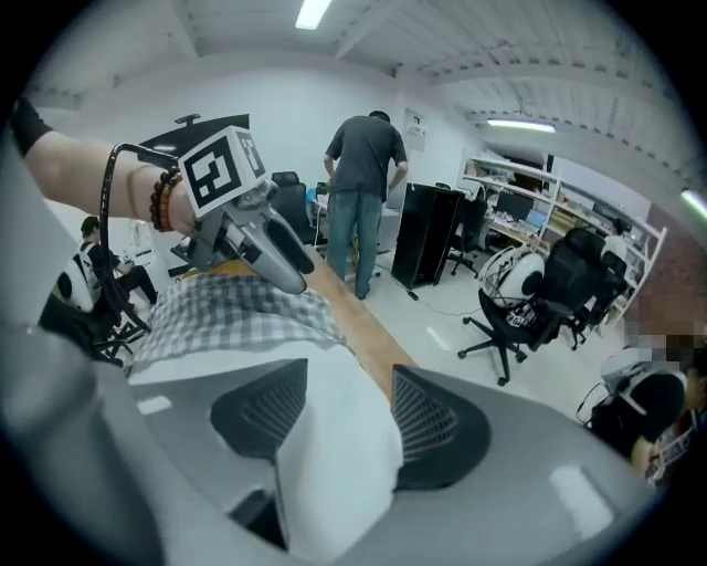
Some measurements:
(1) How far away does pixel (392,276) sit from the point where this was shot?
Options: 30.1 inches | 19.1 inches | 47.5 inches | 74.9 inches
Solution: 74.9 inches
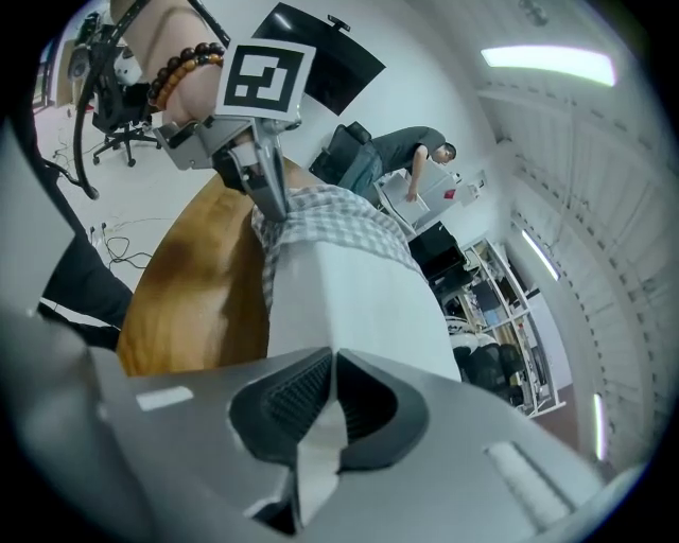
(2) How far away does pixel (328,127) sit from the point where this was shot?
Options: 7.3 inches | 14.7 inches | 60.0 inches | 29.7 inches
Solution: 60.0 inches
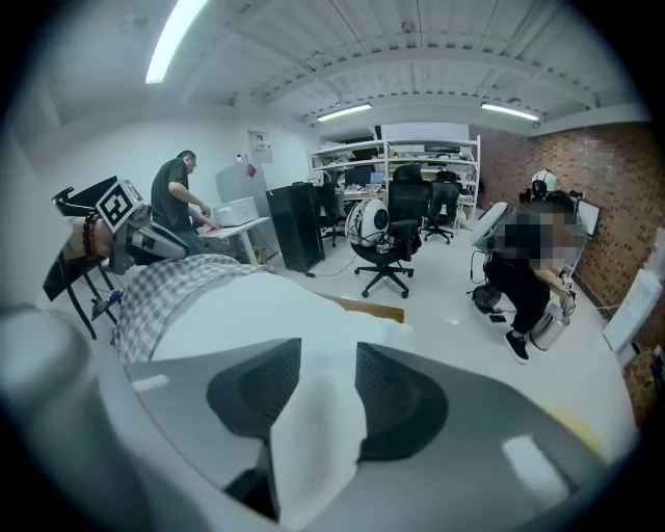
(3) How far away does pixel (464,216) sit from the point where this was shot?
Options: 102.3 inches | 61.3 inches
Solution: 102.3 inches
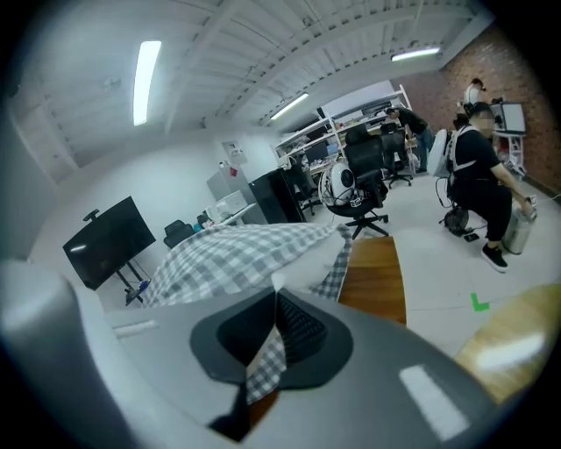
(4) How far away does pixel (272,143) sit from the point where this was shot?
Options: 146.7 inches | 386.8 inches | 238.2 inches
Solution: 146.7 inches
